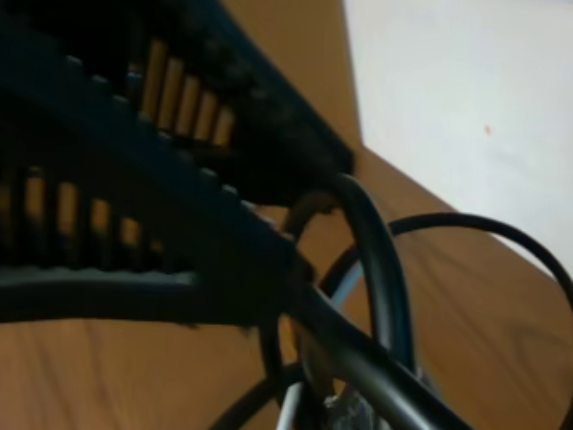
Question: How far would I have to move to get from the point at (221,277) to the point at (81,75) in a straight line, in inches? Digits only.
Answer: 1.4

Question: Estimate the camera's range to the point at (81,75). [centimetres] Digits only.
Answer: 8.6

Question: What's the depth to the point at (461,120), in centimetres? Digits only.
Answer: 74.9

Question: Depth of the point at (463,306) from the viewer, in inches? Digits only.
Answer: 27.2

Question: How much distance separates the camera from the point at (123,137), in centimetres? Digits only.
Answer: 8.5

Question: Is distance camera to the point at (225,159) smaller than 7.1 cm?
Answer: Nope

